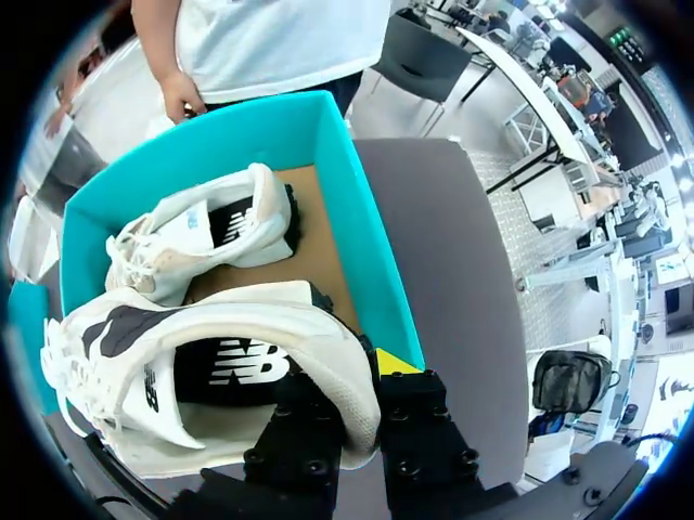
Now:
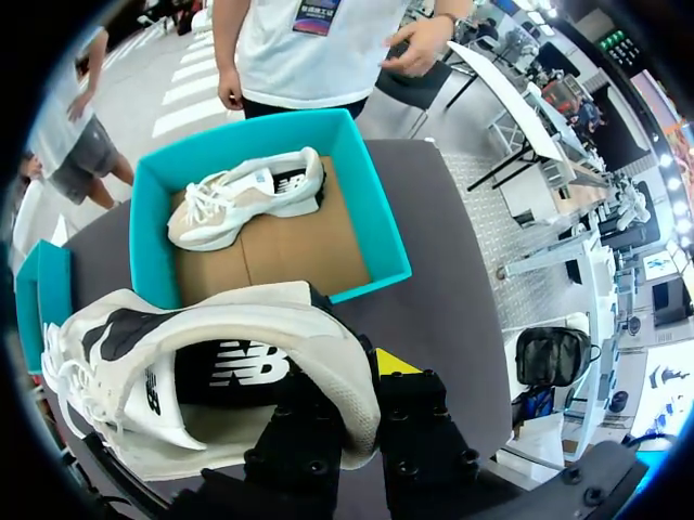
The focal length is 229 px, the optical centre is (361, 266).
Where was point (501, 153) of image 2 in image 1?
[519, 152]
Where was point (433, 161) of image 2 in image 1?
[461, 169]
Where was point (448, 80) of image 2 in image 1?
[465, 71]
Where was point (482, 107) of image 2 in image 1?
[499, 102]
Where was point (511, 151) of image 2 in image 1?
[530, 150]
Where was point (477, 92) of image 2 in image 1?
[494, 86]
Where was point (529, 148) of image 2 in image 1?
[555, 149]
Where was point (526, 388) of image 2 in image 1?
[541, 411]
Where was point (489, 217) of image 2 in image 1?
[509, 222]
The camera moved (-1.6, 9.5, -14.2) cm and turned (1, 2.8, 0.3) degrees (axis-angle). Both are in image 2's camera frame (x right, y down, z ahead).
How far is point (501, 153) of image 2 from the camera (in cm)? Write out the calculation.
In image 1: (519, 152)
Lens distortion: too large to triangulate
Estimated depth ≈ 199.2 cm
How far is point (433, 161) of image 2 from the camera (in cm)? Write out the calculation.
In image 1: (461, 169)
Lens distortion: too large to triangulate
Estimated depth ≈ 54.4 cm
